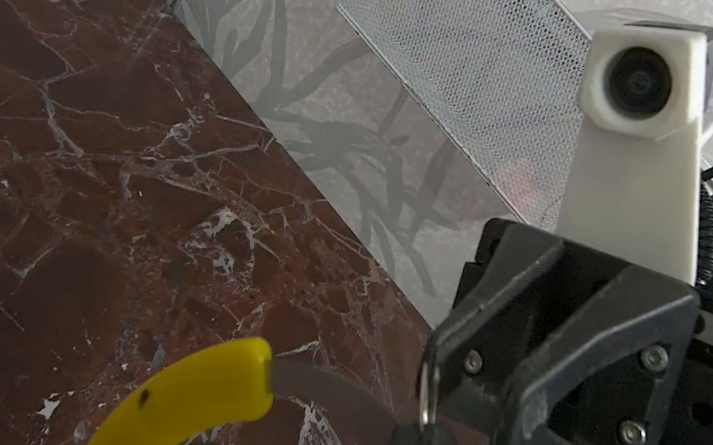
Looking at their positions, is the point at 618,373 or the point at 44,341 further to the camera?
the point at 44,341

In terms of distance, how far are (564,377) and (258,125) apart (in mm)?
633

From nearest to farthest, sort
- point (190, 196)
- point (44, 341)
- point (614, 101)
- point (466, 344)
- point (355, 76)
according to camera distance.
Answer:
point (466, 344) → point (614, 101) → point (44, 341) → point (190, 196) → point (355, 76)

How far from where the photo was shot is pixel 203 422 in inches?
4.76

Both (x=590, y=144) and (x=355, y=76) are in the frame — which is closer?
(x=590, y=144)

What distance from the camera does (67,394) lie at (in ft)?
1.190

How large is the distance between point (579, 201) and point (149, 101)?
523 mm

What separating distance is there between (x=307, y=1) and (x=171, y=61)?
0.648ft

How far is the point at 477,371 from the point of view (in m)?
0.156

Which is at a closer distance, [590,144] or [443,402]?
[443,402]

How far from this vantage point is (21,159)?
1.444 feet

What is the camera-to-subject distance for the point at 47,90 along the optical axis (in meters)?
0.500

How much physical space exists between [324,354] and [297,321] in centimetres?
4.0

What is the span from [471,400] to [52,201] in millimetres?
400

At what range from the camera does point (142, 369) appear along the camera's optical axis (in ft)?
1.321

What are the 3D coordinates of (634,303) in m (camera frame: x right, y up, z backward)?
(0.077, -0.021, -0.135)

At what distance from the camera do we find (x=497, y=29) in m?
0.586

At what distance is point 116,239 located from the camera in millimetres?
453

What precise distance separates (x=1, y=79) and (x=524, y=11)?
1.711 feet

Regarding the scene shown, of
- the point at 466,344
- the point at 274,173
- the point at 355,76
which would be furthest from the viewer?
the point at 355,76

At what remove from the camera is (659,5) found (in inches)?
21.09

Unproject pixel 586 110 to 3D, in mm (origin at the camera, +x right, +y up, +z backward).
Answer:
(80, 36, -165)

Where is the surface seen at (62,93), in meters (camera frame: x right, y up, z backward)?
(-0.270, 0.116, -0.509)
